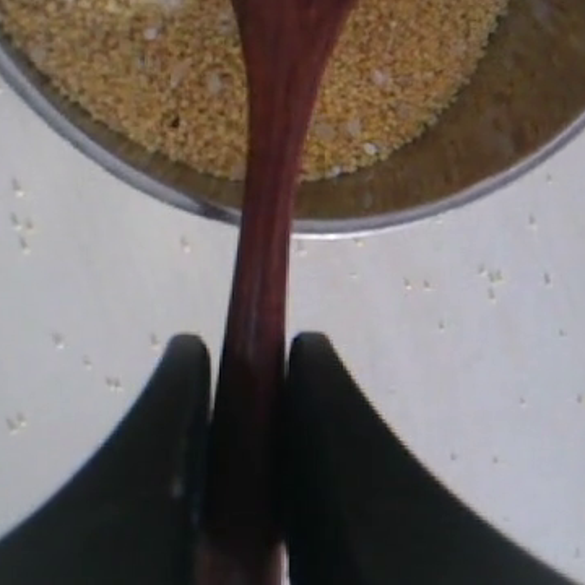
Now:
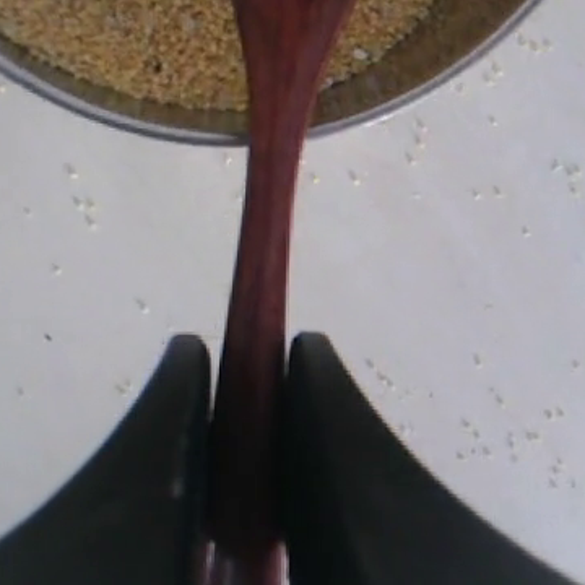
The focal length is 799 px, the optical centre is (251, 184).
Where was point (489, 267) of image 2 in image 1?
[404, 354]
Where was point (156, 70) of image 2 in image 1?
[173, 125]
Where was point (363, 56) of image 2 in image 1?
[372, 151]
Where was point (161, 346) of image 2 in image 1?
[68, 385]
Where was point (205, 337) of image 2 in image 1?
[117, 382]
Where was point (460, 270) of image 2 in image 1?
[377, 353]
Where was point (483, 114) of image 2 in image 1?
hidden
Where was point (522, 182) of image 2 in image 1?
[450, 280]
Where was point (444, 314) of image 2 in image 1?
hidden
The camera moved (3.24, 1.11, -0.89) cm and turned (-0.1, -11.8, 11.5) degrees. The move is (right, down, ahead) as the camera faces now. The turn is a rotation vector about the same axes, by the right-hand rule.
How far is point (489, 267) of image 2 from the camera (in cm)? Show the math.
Same point in image 1: (404, 354)
Lens distortion: small
Without the rotation = (404, 354) rotated by (0.1, 11.8, -11.5) degrees = (617, 311)
Parallax in x = 617 - 489 = 128 px
Pixels from centre = 617 - 251 = 366 px
Depth = (focal length · move right - pixels from centre · move ahead) / parallax = (799 · 3.24 - 366 · (-0.89)) / 128 = (2588.76 - (-325.74)) / 128 = 2914.5 / 128 = 22.8 cm
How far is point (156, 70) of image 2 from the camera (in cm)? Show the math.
Same point in image 1: (173, 125)
Lens distortion: small
Without the rotation = (173, 125) rotated by (0.1, 11.8, -11.5) degrees = (327, 124)
Parallax in x = 327 - 156 = 171 px
Pixels from centre = 327 - 251 = 76 px
Depth = (focal length · move right - pixels from centre · move ahead) / parallax = (799 · 3.24 - 76 · (-0.89)) / 171 = (2588.76 - (-67.64)) / 171 = 2656.4 / 171 = 15.5 cm
